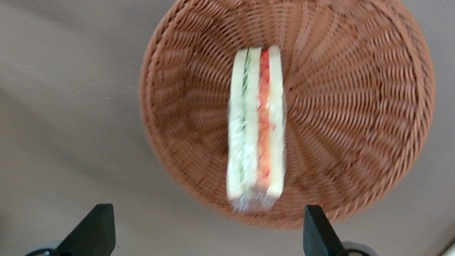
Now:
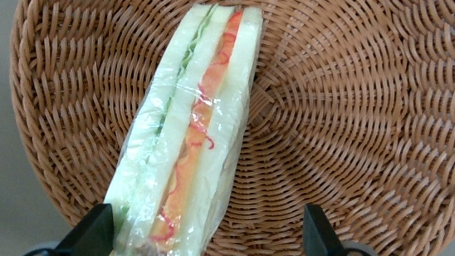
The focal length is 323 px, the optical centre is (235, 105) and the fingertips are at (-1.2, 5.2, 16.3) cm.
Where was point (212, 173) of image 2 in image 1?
[278, 142]
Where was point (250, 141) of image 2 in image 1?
[287, 122]
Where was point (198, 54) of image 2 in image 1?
[250, 80]
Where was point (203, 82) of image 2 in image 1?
[259, 95]
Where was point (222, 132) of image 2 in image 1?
[277, 119]
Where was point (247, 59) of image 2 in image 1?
[279, 77]
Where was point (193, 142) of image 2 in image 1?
[264, 128]
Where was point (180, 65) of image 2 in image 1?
[242, 89]
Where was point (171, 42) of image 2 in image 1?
[233, 78]
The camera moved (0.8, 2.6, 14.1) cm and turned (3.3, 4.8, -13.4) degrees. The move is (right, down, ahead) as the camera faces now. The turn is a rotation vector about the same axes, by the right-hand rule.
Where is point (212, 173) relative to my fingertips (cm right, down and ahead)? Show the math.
In image 1: (278, 142)
Lens distortion: small, but there's too little parallax to triangulate reliably
Depth by eye ≈ 14.8 cm
Right of the camera = (x - centre x) * depth / focal length = (212 - 235) * 14.8 / 323 = -1.1 cm
Down from the camera = (y - centre y) * depth / focal length = (173 - 105) * 14.8 / 323 = 3.1 cm
Offset = (right, down, depth) - fingertips = (-1.1, 3.1, 14.8) - (-1.2, 5.2, 16.3) = (0.1, -2.1, -1.5) cm
Between the fingers? no
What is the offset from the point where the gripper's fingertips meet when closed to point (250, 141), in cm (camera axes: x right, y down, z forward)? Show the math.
In image 1: (287, 122)
Lens distortion: small
With the camera's turn undone = (287, 122) rotated by (-3.3, -4.8, 13.4) degrees = (253, 149)
Parallax in y = 149 - 141 = 8 px, too small to triangulate
Depth by eye ≈ 23.8 cm
Right of the camera = (x - centre x) * depth / focal length = (250 - 235) * 23.8 / 323 = 1.1 cm
Down from the camera = (y - centre y) * depth / focal length = (141 - 105) * 23.8 / 323 = 2.7 cm
Offset = (right, down, depth) - fingertips = (1.1, 2.7, 23.8) - (-1.2, 5.2, 16.3) = (2.3, -2.5, 7.5) cm
Between the fingers? no
